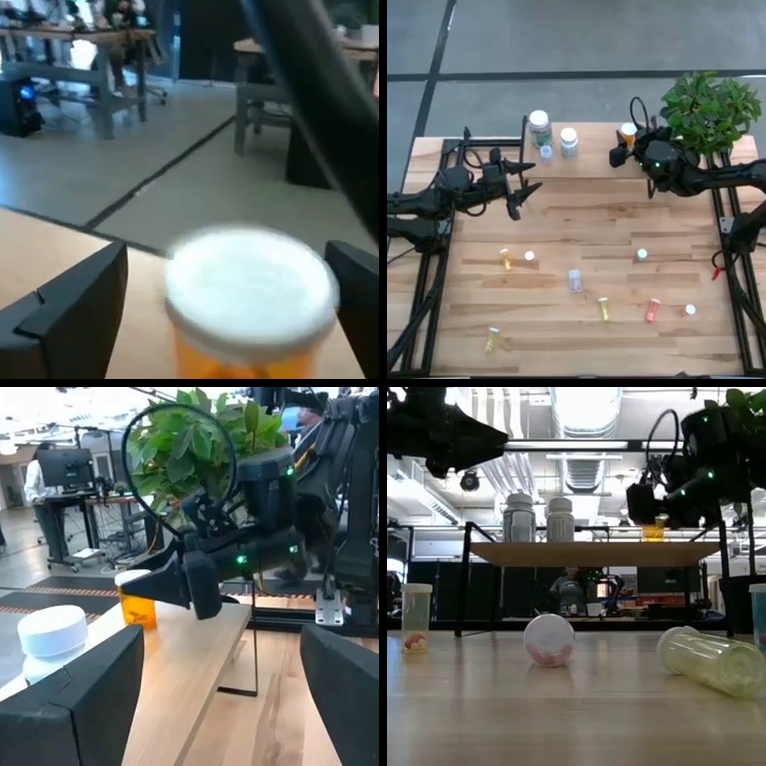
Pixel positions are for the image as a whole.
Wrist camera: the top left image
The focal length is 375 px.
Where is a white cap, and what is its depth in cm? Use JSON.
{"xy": [250, 298], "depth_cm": 9.1}
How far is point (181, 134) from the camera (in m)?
3.34
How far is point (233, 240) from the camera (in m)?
0.11
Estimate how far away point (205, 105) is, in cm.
414.4
